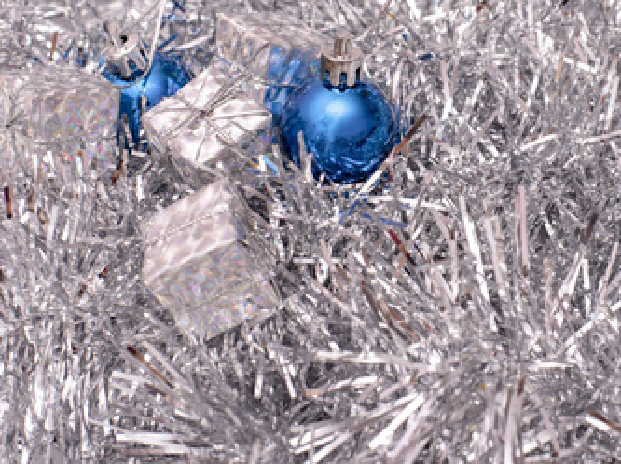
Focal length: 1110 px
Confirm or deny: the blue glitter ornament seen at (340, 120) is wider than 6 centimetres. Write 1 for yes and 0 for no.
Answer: 0
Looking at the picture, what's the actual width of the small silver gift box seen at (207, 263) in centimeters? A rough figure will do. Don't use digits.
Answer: Three centimetres.
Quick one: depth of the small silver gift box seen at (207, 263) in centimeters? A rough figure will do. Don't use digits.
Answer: Twenty-six centimetres.
